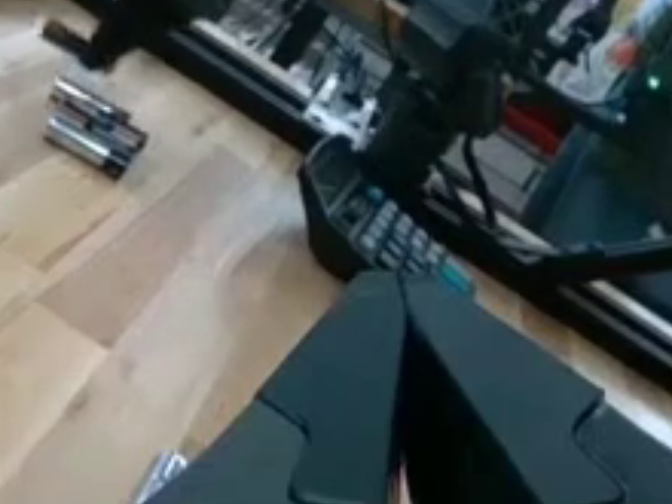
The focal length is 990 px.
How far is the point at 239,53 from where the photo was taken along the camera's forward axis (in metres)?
0.81

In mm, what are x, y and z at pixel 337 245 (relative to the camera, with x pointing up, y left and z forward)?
(5, 0, 606)

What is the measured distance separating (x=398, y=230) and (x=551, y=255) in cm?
17.2

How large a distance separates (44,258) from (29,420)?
106 millimetres

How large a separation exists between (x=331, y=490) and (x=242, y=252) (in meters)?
0.50

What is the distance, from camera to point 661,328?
832mm

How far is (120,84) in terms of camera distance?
670mm

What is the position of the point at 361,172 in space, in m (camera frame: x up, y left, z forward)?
(0.060, -0.019, 0.727)

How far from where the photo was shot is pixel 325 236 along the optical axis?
1.996 ft

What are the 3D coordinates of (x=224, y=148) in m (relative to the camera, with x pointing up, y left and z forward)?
(0.073, 0.078, 0.681)

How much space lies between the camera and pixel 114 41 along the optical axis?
60.1 centimetres

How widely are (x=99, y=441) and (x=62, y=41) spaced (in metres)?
0.32

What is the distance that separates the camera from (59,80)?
58.8cm

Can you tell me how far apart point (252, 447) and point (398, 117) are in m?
0.68

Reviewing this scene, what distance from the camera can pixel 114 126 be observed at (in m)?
0.58

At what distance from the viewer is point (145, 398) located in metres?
0.41

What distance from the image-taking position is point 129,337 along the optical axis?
0.44m

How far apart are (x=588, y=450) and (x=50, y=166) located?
0.48 metres
